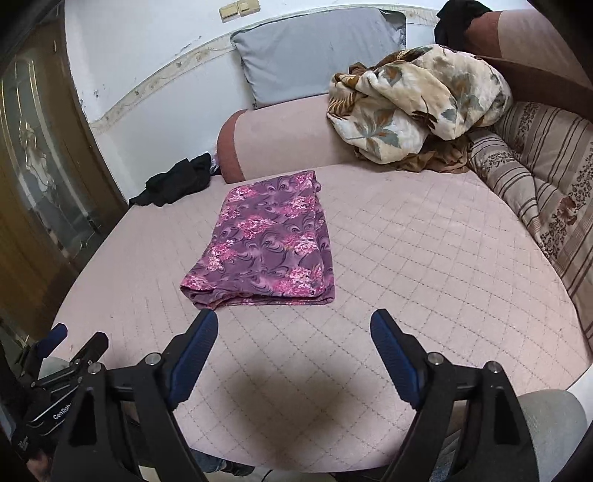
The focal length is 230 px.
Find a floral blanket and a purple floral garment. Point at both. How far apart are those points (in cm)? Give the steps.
Floral blanket: at (386, 108), depth: about 46.5 cm
Purple floral garment: at (268, 253), depth: about 32.9 cm
Gap in the image plane: about 45.4 cm
Depth gap = 46.5 - 32.9 = 13.6 cm
Distance = sqrt(gap in the image plane^2 + depth gap^2) = sqrt(45.4^2 + 13.6^2) = 47.4 cm
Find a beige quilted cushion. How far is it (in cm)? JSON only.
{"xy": [295, 389], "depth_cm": 21.3}
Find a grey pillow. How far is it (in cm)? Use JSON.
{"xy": [291, 57], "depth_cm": 60.2}
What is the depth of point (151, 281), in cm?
41.7
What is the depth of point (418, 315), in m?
0.238
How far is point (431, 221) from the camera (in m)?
0.357
